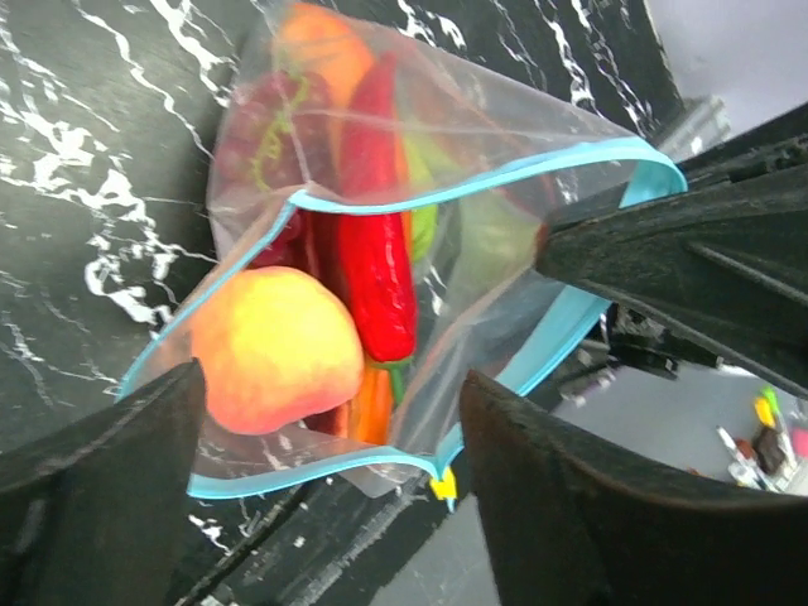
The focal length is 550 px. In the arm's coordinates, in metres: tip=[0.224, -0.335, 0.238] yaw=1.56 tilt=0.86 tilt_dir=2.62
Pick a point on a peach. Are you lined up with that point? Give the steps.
Peach: at (273, 331)
Going straight down, the gripper lands at: (245, 335)
Offset right in the picture ≈ 0.010 m
Offset up in the picture ≈ 0.001 m
Picture right, in the arm's axes = (cos(yaw), sin(yaw)) = (cos(1.56), sin(1.56)) = (0.011, 1.000)
Picture up, in the arm's axes = (-sin(yaw), cos(yaw)) = (-1.000, 0.011)
Move = offset right × picture right + offset up × picture up = 0.010 × (0.011, 1.000) + 0.001 × (-1.000, 0.011) = (-0.001, 0.010) m
Goal = tip + move = (0.224, -0.335) + (-0.001, 0.010) = (0.223, -0.325) m
Distance to move = √((-0.001)² + 0.010²) = 0.010 m
Lined up (within 0.02 m)? 0.010 < 0.02, so yes
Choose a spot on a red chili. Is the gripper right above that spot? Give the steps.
Red chili: at (370, 239)
Going straight down, the gripper lands at: (245, 335)
Offset right in the picture ≈ 0.058 m
Offset up in the picture ≈ 0.035 m
Picture right, in the arm's axes = (cos(yaw), sin(yaw)) = (cos(1.56), sin(1.56)) = (0.011, 1.000)
Picture up, in the arm's axes = (-sin(yaw), cos(yaw)) = (-1.000, 0.011)
Move = offset right × picture right + offset up × picture up = 0.058 × (0.011, 1.000) + 0.035 × (-1.000, 0.011) = (-0.034, 0.058) m
Goal = tip + move = (0.224, -0.335) + (-0.034, 0.058) = (0.190, -0.277) m
Distance to move = √((-0.034)² + 0.058²) = 0.067 m
Lined up (within 0.02 m)? 0.067 ≥ 0.02, so no
